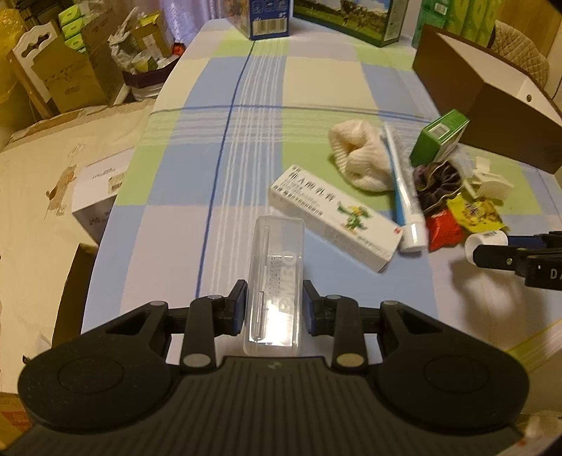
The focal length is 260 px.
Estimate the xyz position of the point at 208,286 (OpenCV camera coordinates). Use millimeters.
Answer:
(-59, 52, 219)

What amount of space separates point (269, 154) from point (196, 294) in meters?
0.173

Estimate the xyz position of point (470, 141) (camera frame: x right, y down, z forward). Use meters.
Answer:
(0.303, -0.131, 0.314)

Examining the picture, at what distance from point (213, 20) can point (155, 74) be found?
1.359ft

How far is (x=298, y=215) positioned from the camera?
0.784ft

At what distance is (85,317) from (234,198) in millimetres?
198

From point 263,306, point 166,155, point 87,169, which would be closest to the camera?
point 263,306

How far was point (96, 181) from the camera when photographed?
363 mm

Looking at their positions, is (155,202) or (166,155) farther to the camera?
(166,155)

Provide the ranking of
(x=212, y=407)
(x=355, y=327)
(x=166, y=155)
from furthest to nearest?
(x=166, y=155) > (x=355, y=327) > (x=212, y=407)

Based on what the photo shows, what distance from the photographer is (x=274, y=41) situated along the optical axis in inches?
17.79

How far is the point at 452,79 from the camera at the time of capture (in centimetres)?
29.7

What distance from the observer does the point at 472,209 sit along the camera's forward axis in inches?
9.59

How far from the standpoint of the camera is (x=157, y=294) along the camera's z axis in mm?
213

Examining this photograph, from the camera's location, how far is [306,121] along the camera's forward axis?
324 mm

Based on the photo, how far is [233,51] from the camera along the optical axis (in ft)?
1.389

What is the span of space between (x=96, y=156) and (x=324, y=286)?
30.53 inches

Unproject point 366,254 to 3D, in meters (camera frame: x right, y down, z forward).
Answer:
(0.076, 0.025, 0.215)

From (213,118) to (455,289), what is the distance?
13.94 inches

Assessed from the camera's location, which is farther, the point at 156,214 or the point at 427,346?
the point at 156,214

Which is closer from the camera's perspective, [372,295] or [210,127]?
[372,295]

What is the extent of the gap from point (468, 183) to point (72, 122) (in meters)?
1.209

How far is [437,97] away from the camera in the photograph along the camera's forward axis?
1.159ft
